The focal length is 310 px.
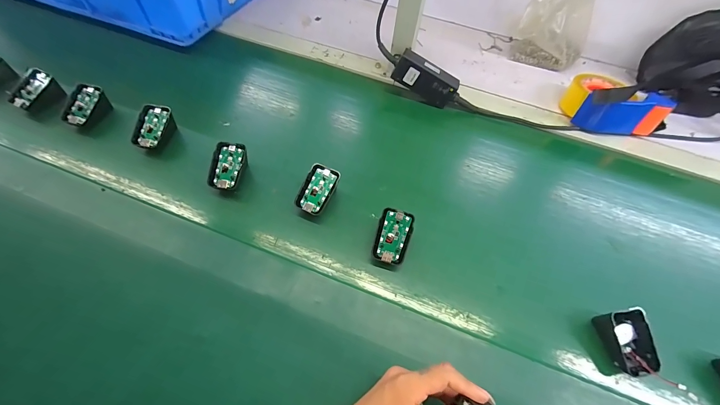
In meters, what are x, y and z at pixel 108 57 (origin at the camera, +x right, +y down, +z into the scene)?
(-0.455, -0.262, 0.557)

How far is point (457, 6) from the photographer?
892 millimetres

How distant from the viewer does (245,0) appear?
0.734 m

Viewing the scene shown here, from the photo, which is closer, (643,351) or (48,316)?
(643,351)

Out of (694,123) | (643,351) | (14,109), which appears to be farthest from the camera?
(694,123)

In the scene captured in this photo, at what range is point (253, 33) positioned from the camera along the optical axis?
669 millimetres

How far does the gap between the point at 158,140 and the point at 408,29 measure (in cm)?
44.1

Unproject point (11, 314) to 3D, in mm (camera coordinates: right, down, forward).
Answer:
(-430, 138, 380)

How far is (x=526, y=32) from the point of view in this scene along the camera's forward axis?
0.615 meters

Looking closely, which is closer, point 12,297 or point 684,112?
point 12,297

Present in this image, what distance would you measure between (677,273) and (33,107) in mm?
1050

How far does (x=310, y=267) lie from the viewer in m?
0.398

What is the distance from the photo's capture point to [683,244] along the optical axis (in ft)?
1.496

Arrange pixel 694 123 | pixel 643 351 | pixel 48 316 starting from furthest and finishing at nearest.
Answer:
1. pixel 694 123
2. pixel 48 316
3. pixel 643 351

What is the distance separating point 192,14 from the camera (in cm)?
60.3

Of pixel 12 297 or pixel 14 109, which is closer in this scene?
pixel 12 297

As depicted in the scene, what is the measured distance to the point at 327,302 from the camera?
36.3 centimetres

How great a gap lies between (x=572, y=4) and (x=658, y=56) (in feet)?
0.706

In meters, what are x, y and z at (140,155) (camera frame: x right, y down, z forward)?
(-0.331, -0.071, 0.466)

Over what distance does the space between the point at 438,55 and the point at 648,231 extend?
0.491 m

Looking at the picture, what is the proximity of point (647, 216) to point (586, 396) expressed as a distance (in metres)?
0.315

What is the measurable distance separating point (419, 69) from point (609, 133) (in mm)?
373

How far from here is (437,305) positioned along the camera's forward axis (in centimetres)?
38.3
